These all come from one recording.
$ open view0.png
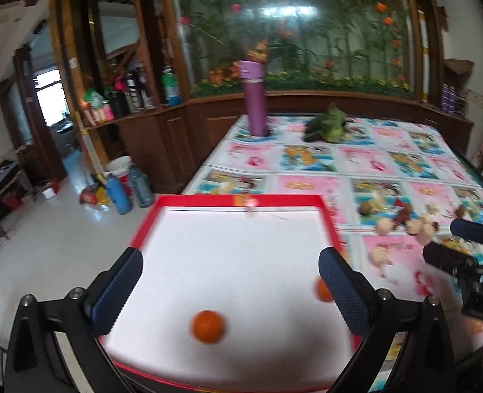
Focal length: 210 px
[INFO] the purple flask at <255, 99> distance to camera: 53.2 centimeters.
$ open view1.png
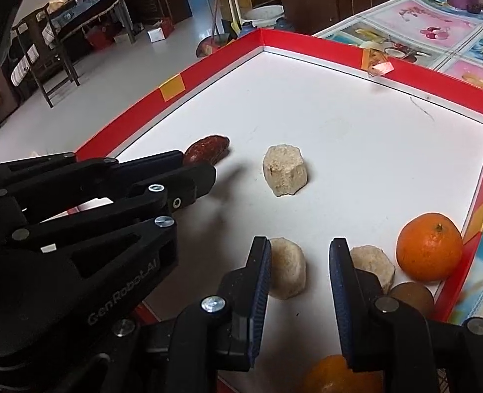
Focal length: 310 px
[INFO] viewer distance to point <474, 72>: 22.9 centimeters.
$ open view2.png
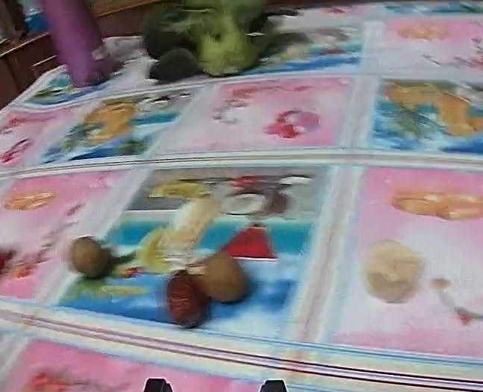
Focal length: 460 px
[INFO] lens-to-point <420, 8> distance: 49.2 centimeters.
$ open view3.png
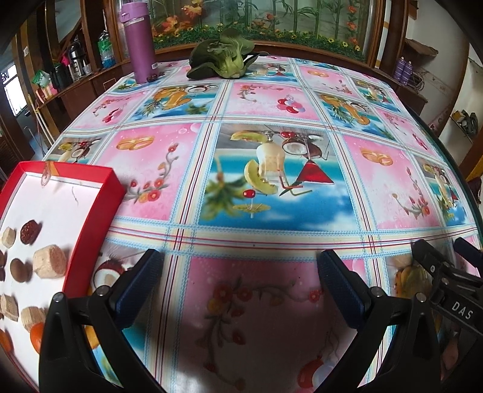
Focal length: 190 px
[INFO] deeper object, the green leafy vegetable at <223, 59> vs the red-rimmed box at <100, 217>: The green leafy vegetable.
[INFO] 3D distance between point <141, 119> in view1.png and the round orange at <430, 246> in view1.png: 24.0 centimeters.
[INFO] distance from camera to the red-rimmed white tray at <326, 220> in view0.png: 27.4 centimeters.
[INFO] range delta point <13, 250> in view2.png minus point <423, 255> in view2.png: 7.9 centimeters.
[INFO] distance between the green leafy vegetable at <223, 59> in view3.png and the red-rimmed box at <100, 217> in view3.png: 30.9 centimeters.
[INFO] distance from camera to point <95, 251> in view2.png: 23.3 centimeters.
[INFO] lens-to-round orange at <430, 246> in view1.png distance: 11.4 centimeters.
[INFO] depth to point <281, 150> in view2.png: 30.4 centimeters.
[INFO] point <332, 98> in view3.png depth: 26.8 centimeters.
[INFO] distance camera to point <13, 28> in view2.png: 145.4 centimeters.
